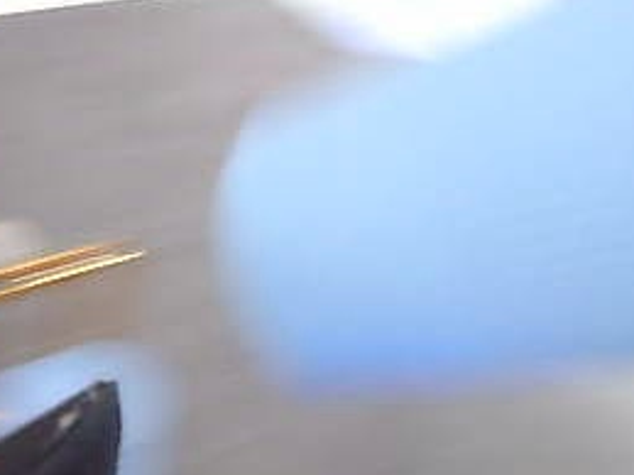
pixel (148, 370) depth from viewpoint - 68.5 cm
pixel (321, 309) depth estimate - 17.9 cm
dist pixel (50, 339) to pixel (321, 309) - 53.0 cm
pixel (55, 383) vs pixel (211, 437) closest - pixel (55, 383)
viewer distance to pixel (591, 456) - 73.2 cm
